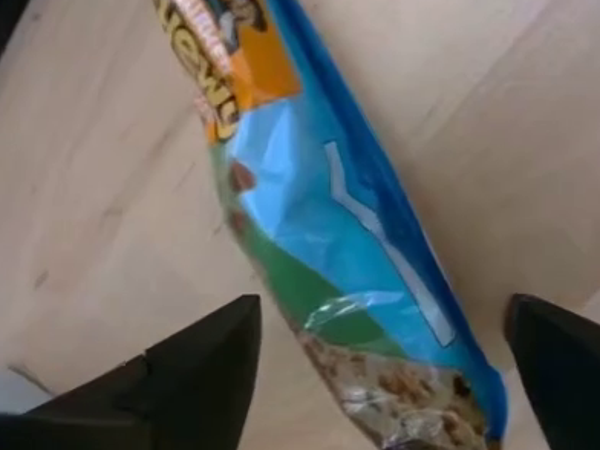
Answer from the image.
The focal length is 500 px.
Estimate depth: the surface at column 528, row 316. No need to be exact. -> approx. 92 millimeters
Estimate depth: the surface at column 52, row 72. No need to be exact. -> approx. 128 millimeters
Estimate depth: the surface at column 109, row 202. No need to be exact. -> approx. 130 millimeters
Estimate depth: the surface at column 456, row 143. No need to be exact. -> approx. 102 millimeters
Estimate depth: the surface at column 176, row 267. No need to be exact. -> approx. 128 millimeters
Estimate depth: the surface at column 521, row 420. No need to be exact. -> approx. 108 millimeters
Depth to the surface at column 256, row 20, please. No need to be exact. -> approx. 90 millimeters
